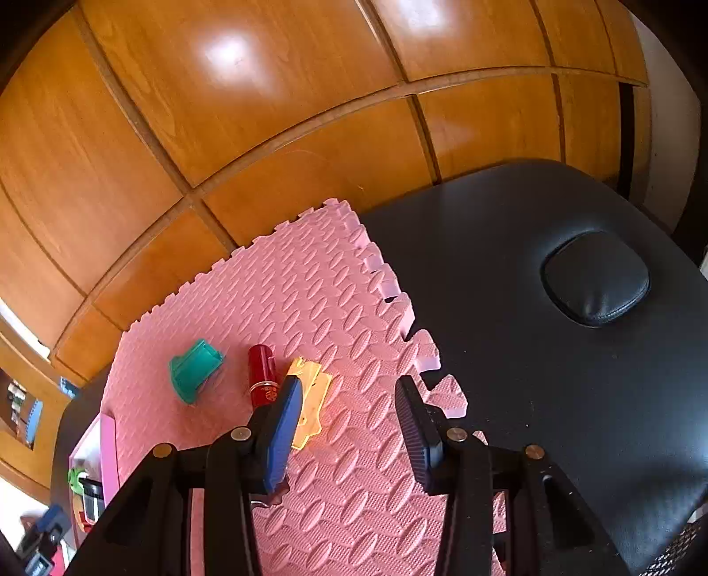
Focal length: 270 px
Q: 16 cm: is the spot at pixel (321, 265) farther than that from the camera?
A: yes
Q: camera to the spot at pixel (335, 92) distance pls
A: 31.1 cm
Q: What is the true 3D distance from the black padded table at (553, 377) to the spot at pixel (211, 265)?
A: 53.5 cm
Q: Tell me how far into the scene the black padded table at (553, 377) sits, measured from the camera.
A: 16.8 cm
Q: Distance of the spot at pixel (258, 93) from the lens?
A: 28.7 cm
